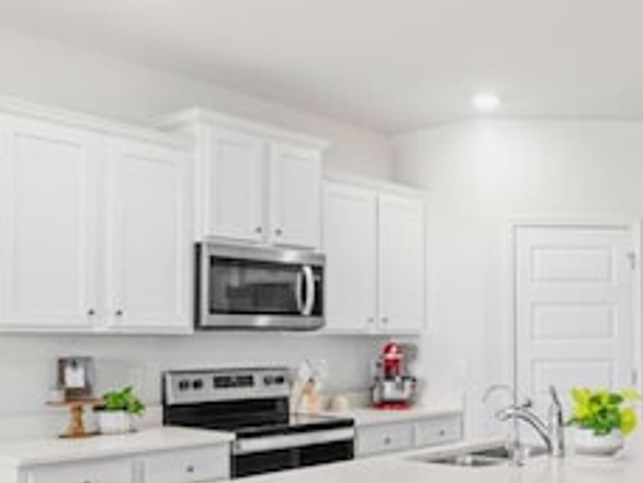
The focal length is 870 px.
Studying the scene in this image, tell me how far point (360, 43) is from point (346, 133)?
56.7 inches

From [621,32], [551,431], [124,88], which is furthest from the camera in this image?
[124,88]

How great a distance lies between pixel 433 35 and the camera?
13.3ft

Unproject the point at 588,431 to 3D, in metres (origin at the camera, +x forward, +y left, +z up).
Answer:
(2.66, -0.85, -0.60)

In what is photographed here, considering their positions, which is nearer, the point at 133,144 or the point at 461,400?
the point at 133,144

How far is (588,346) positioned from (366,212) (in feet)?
5.11

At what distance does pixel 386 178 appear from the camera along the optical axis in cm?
586

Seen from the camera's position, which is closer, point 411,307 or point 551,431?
point 551,431

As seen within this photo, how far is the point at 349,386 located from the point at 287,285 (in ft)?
3.33

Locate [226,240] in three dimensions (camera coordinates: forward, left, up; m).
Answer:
(4.40, 0.42, -0.01)

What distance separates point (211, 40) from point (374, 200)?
140 cm

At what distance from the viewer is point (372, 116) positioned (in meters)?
5.44

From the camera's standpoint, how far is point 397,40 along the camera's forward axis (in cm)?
415

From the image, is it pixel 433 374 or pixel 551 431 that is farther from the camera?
pixel 433 374

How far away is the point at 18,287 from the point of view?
12.5ft

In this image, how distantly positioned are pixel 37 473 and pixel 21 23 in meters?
1.94

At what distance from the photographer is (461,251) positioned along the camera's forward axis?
5390mm

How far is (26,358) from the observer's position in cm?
412

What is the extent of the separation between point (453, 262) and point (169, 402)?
194cm

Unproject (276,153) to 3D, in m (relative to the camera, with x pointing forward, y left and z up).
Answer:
(4.63, 0.19, 0.43)

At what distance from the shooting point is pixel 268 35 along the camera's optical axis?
417 cm

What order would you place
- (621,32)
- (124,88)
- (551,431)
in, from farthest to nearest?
(124,88) → (621,32) → (551,431)

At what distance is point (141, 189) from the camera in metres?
4.21
